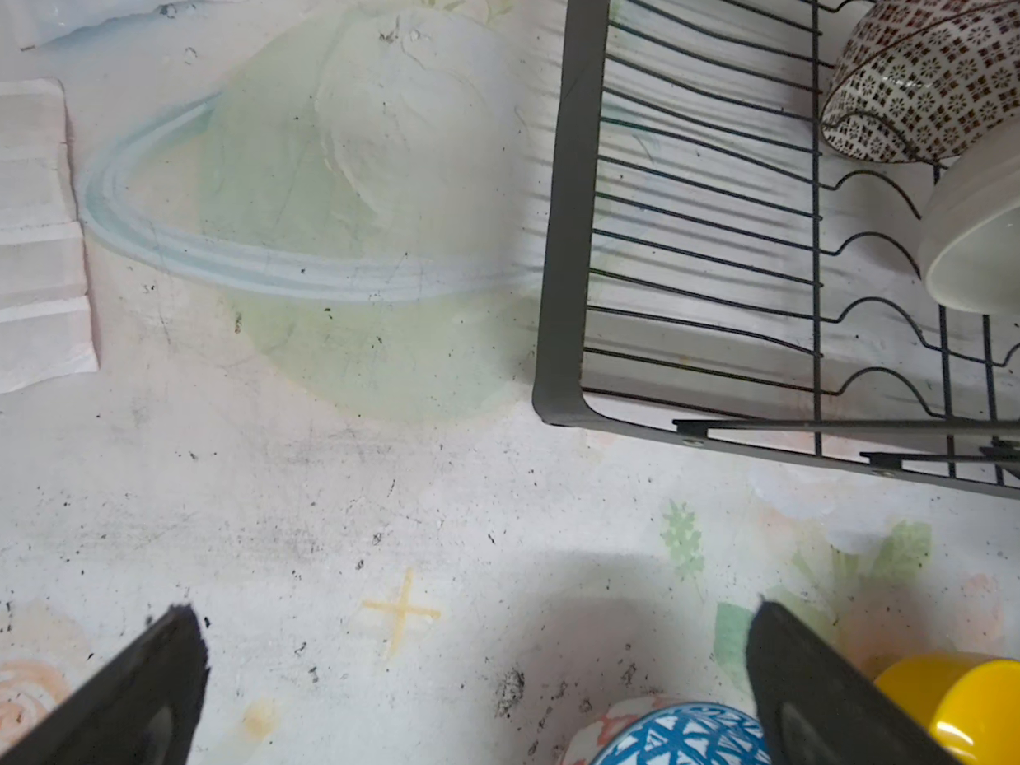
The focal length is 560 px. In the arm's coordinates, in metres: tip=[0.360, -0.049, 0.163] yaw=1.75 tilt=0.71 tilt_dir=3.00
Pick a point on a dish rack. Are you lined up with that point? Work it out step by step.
Dish rack: at (742, 327)
Going straight down, the gripper lands at: (381, 526)
Error right in the picture ≈ 0.192 m
Error up in the picture ≈ 0.089 m
Picture right, in the arm's axes = (cos(yaw), sin(yaw)) = (cos(1.75), sin(1.75)) = (-0.178, 0.984)
Picture up, in the arm's axes = (-sin(yaw), cos(yaw)) = (-0.984, -0.178)
Move = error right × picture right + error up × picture up = 0.192 × (-0.178, 0.984) + 0.089 × (-0.984, -0.178) = (-0.122, 0.173) m
Goal = tip + move = (0.360, -0.049) + (-0.122, 0.173) = (0.238, 0.124) m
Distance to move = √((-0.122)² + 0.173²) = 0.212 m
Lined up (within 0.02 m)? 0.212 ≥ 0.02, so no
